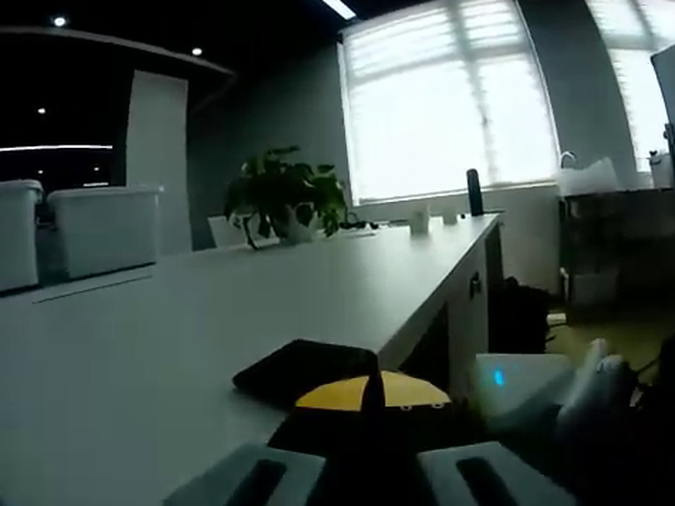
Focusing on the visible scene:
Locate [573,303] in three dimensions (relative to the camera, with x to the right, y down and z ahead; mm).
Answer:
(1462, 356, 1433)

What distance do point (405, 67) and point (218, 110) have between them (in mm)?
2550

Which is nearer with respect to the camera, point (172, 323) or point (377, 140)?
point (172, 323)

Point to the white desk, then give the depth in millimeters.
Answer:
(192, 323), 233 millimeters

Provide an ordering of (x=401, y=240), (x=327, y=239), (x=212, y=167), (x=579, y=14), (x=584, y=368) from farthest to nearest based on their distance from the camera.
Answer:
(x=212, y=167) → (x=579, y=14) → (x=327, y=239) → (x=401, y=240) → (x=584, y=368)

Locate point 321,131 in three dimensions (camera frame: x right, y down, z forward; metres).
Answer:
(-0.166, -1.138, 2.660)

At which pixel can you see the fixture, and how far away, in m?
(344, 395), 0.092 m

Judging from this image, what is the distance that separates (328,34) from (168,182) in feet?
7.347

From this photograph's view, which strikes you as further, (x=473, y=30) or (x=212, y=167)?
(x=212, y=167)

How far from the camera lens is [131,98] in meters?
2.192

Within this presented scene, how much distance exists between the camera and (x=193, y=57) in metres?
2.427

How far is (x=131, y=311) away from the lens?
27.8 centimetres

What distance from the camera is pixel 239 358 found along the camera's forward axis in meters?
0.161

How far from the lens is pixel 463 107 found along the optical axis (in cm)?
196.4

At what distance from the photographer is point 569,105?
4.915ft

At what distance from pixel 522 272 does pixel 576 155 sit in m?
0.976

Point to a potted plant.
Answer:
(284, 194)

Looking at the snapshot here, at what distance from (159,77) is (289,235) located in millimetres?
2960

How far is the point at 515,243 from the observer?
190.4 cm

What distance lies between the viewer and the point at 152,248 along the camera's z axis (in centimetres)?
82.0
